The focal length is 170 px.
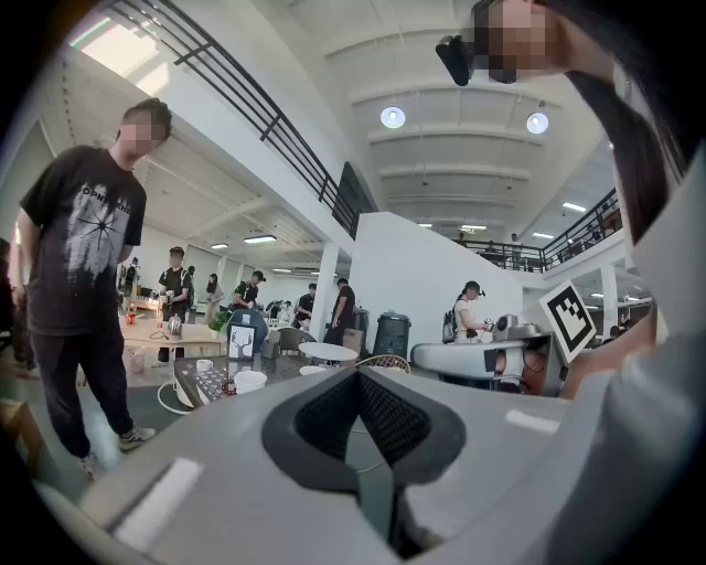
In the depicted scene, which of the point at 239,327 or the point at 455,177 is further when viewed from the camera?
the point at 455,177

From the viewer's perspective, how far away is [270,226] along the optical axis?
3.52 metres

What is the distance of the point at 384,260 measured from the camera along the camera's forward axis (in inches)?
149.92

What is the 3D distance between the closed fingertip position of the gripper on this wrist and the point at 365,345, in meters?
3.46

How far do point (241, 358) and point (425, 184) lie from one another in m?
6.40

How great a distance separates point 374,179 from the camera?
16.209 feet

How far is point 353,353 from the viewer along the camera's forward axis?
1.39 metres

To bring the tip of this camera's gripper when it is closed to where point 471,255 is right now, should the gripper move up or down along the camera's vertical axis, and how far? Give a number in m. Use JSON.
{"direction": "up", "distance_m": 0.659}

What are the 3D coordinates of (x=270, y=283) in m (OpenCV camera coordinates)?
(-3.461, -0.027, 6.423)

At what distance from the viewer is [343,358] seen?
1.18 meters

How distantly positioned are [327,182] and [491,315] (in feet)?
14.13

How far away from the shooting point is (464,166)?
401.9 centimetres

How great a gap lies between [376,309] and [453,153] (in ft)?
16.68

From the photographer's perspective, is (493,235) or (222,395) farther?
(493,235)

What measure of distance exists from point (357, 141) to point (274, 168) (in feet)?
10.48

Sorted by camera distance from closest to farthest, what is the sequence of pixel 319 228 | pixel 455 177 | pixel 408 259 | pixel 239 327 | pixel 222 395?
1. pixel 222 395
2. pixel 239 327
3. pixel 319 228
4. pixel 408 259
5. pixel 455 177

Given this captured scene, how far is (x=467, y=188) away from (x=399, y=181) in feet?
8.10

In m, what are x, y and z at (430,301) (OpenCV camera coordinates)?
(1.582, 0.378, 3.278)

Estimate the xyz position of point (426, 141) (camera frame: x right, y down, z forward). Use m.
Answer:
(2.031, -4.042, 3.656)

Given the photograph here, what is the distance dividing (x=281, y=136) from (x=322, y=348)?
2.97 m

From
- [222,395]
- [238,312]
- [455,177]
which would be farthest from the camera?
[455,177]

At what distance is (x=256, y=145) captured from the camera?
145.2cm

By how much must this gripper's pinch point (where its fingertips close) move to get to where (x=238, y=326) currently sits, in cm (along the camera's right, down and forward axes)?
(-62.0, 17.1, 65.1)

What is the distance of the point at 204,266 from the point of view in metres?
4.76

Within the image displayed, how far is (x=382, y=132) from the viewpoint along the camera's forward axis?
3.77m

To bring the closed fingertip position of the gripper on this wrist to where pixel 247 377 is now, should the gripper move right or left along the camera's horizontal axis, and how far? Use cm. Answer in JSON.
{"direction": "left", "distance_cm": 37.8}

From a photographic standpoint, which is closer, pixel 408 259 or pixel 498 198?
pixel 408 259
